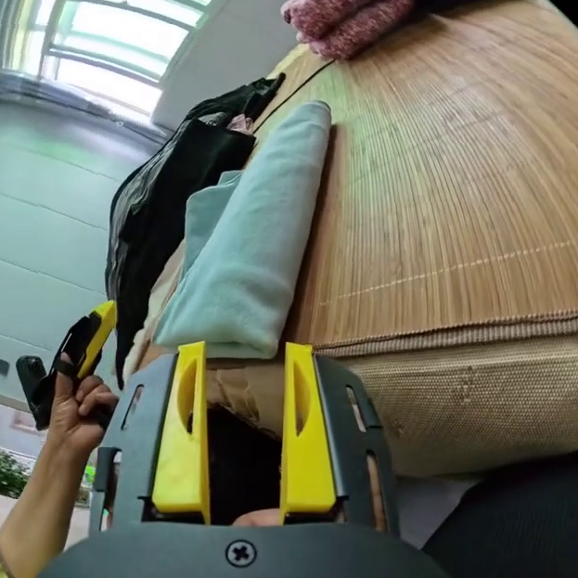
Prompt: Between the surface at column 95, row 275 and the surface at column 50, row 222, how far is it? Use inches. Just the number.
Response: 28.1

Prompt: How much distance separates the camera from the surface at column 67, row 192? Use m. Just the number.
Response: 1.886

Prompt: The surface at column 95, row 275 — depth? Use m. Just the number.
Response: 1.939

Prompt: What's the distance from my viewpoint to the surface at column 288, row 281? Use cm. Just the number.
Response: 25.2

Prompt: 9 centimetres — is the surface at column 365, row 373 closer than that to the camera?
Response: no

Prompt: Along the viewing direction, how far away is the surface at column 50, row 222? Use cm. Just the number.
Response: 172.7

